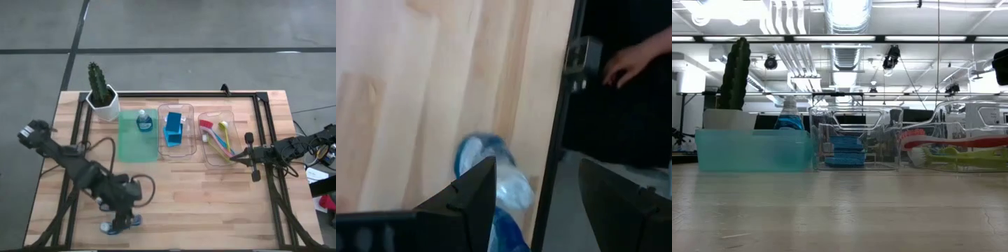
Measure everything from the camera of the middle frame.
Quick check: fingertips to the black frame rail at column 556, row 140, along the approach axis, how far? 25.5 centimeters
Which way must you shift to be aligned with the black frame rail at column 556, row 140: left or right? right
